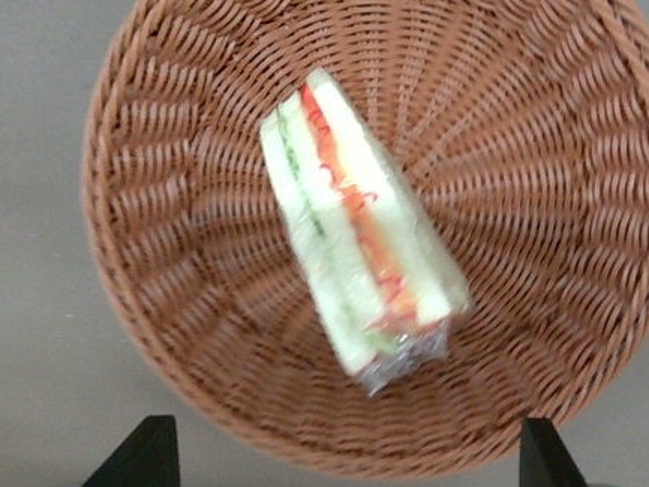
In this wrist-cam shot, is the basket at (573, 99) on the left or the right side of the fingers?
right
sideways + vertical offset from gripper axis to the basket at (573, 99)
right: 10.5 centimetres / up: 10.1 centimetres
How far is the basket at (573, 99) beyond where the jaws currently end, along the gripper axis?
15.9 centimetres
